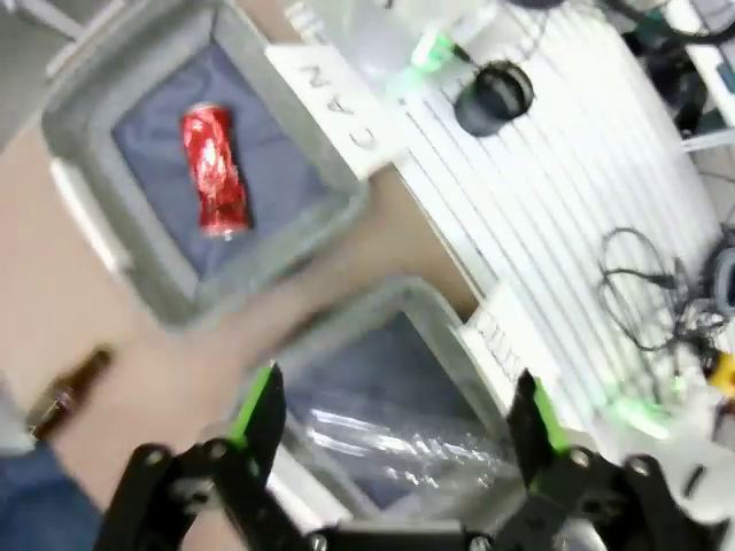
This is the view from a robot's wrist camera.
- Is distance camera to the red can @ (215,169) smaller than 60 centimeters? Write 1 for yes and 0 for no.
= 1
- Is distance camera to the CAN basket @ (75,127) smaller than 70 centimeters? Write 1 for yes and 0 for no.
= 1
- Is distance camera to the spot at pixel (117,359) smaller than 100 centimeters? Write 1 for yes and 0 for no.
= 1
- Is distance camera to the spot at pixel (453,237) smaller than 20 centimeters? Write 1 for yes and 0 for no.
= 0
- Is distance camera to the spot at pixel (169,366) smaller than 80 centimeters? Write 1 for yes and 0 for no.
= 1
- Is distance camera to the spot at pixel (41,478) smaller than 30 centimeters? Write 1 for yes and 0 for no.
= 0
